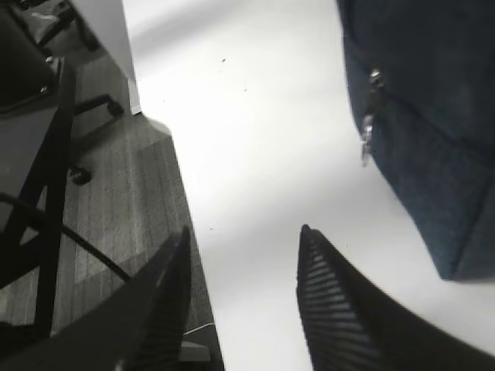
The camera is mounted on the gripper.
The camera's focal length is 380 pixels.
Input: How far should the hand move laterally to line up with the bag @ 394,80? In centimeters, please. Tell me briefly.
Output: Lining my fingers up with the bag @ 394,80 takes a sideways move of 6.1 cm right.
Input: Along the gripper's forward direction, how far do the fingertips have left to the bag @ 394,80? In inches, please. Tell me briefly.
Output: The approach-axis offset between the TCP and the bag @ 394,80 is 2.1 in.
